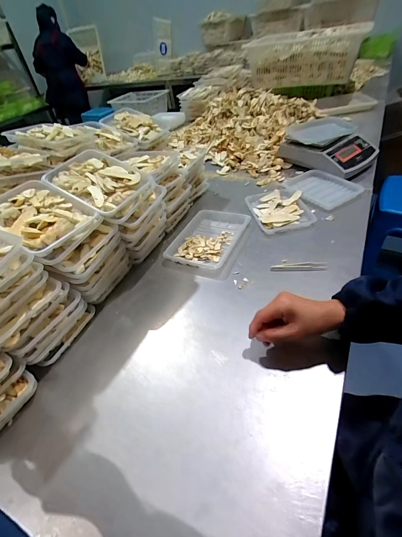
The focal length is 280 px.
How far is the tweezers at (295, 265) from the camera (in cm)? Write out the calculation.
Opposite edges: (272, 265), (327, 264)
Real size across the line of sight ≈ 11.7 cm
Size in pixels = √((327 − 272)² + (265 − 264)²) = 55 px
Depth = focal length × real size ÷ size in pixels = 280 × 11.7 ÷ 55 = 59.6 cm
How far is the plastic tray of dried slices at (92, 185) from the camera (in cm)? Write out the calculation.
Opposite edges: (64, 163), (143, 208)
Real size across the line of sight ≈ 18.3 cm
Size in pixels = √((143 − 64)² + (208 − 163)²) = 91 px
Depth = focal length × real size ÷ size in pixels = 280 × 18.3 ÷ 91 = 56.3 cm
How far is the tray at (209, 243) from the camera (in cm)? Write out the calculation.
Opposite edges: (163, 255), (250, 217)
Real size across the line of sight ≈ 23.8 cm
Size in pixels = √((250 − 163)² + (255 − 217)²) = 95 px
Depth = focal length × real size ÷ size in pixels = 280 × 23.8 ÷ 95 = 70.1 cm
